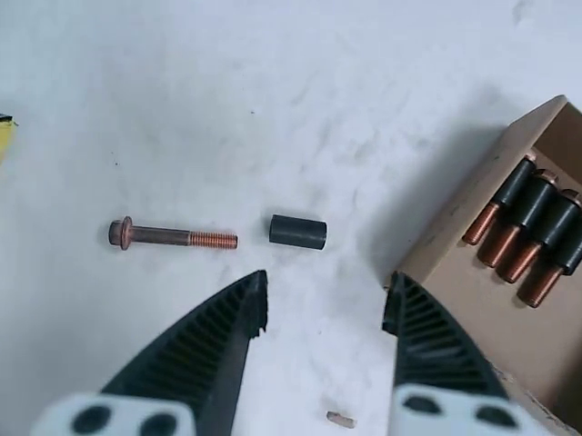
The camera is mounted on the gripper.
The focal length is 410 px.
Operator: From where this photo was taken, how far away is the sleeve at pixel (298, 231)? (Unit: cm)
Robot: Around 24.9 cm
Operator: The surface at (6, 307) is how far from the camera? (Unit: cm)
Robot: Around 24.3 cm
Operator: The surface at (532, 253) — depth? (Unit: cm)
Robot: Around 26.2 cm
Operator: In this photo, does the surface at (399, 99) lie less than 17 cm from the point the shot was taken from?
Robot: No
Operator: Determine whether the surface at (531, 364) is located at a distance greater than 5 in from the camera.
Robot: Yes
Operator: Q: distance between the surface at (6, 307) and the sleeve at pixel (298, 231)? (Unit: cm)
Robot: Around 17.9 cm
